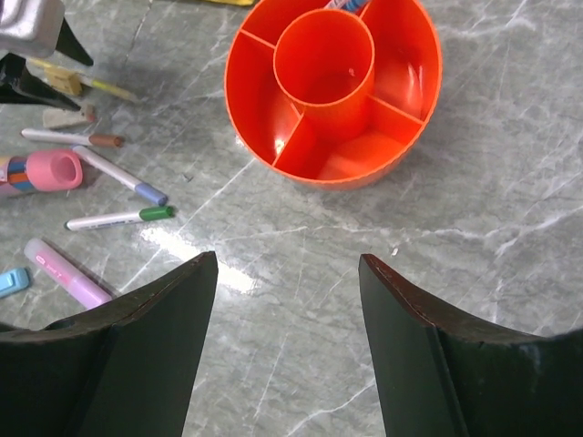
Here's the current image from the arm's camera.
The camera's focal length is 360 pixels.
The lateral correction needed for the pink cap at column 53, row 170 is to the left.
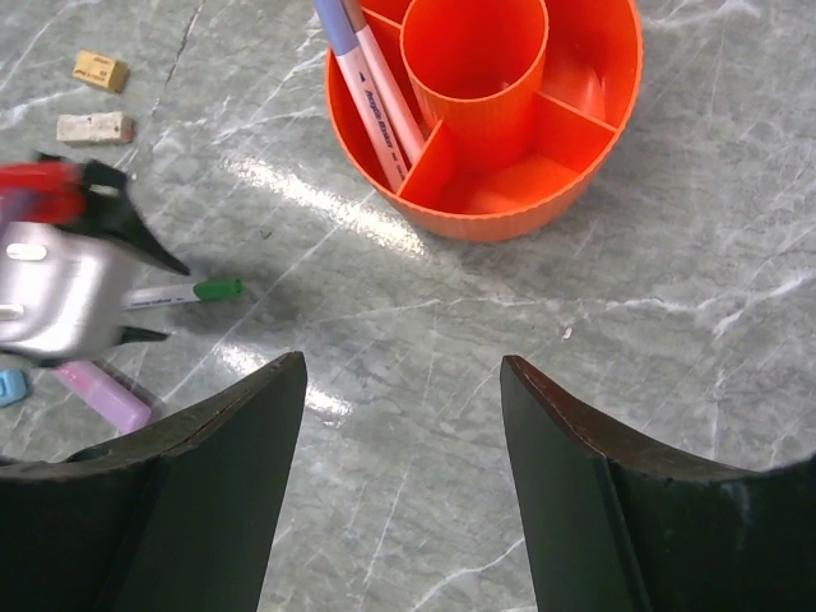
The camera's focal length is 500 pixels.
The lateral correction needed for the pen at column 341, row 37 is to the left.
